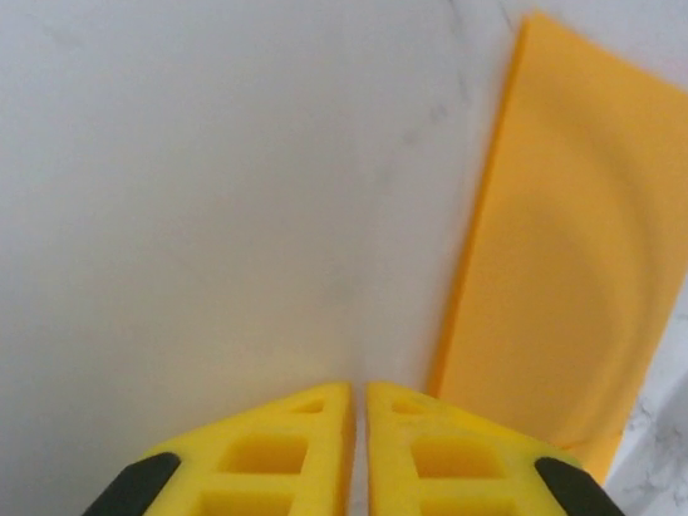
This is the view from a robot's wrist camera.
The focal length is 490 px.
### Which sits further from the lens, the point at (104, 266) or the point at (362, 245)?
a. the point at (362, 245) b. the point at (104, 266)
a

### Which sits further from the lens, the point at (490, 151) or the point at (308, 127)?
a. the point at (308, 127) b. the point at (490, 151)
b

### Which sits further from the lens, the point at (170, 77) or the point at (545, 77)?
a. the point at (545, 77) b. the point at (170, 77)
a

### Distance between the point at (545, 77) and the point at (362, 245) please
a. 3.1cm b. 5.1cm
b

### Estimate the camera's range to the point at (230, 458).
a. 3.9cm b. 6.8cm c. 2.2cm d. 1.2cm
b

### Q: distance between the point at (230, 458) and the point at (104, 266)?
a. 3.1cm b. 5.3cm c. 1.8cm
a

